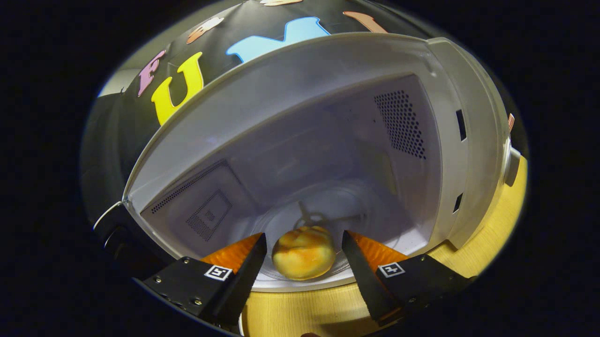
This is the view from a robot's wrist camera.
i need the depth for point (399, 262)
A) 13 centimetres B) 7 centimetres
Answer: B
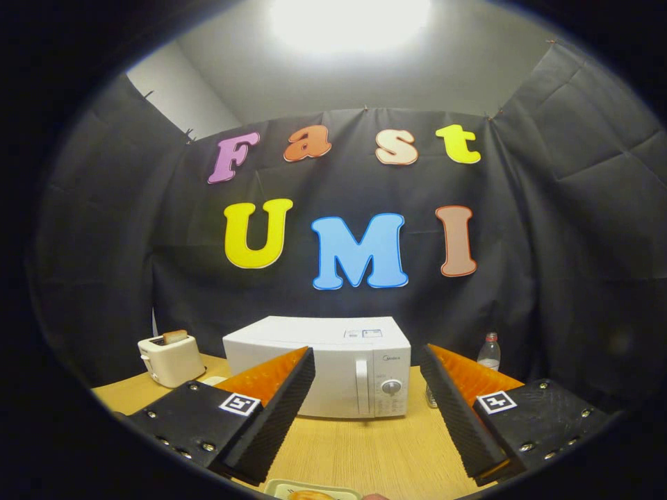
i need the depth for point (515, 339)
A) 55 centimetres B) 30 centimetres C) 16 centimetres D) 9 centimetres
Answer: A
